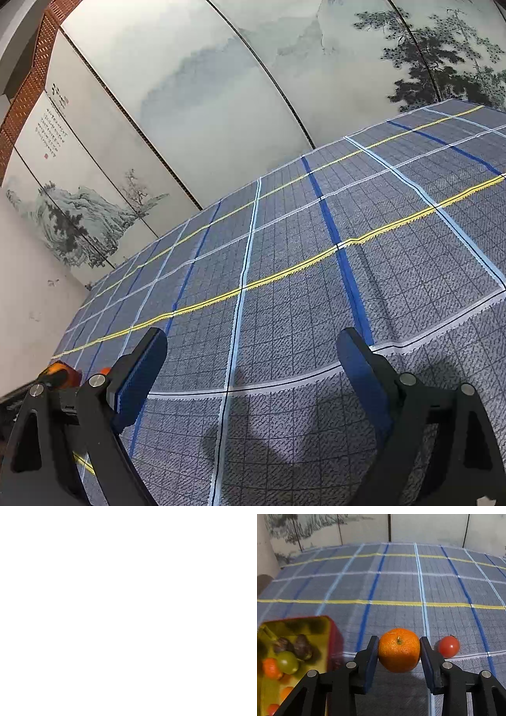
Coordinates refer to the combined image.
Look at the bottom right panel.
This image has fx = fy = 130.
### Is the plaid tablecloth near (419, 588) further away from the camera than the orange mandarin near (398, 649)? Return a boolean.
true

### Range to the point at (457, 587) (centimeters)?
26.8 cm

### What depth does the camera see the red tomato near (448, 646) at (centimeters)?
15.9 cm

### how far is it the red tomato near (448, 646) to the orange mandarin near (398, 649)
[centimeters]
9.9 cm

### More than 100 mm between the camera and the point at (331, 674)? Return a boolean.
false

